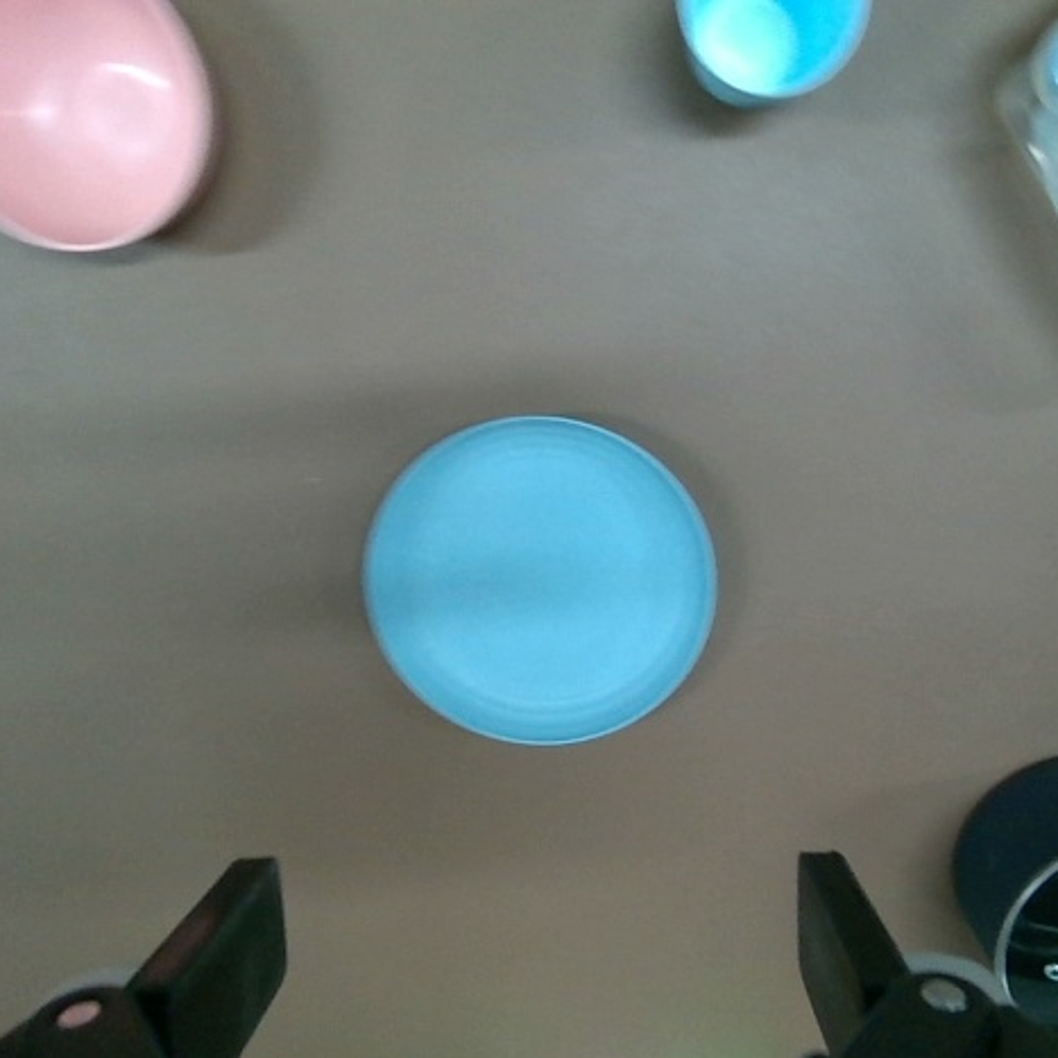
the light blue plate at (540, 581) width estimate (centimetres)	20.6
